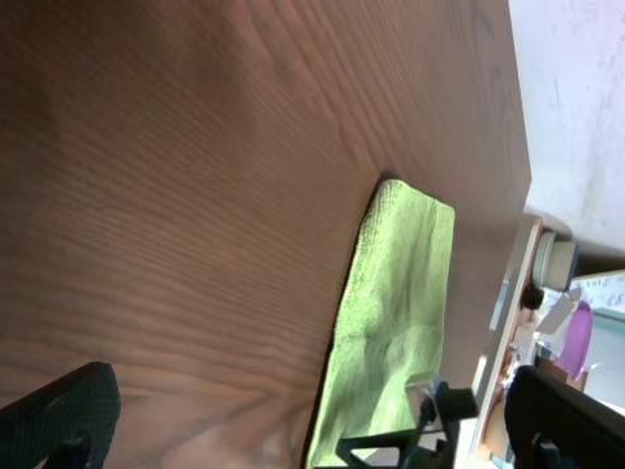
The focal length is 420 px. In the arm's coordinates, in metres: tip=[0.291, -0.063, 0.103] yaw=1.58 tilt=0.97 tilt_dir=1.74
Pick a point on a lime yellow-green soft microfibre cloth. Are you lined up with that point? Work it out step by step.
Lime yellow-green soft microfibre cloth: pixel (387, 351)
Spot straight below the gripper: (52, 266)
Error right in the picture: about 0.303 m
Error up in the picture: about -0.198 m
Picture right, in the arm's axes = (cos(yaw), sin(yaw)) = (cos(1.58), sin(1.58)) = (-0.009, 1.000)
Picture up, in the arm's axes = (-sin(yaw), cos(yaw)) = (-1.000, -0.009)
Move = error right * picture right + error up * picture up = 0.303 * (-0.009, 1.000) + (-0.198) * (-1.000, -0.009) = (0.195, 0.305) m
Target = tip + move = (0.291, -0.063) + (0.195, 0.305) = (0.486, 0.242) m
Length of the move = sqrt(0.195^2 + 0.305^2) = 0.362 m
Lined up (within 0.02 m)? 0.362 >= 0.02, so no
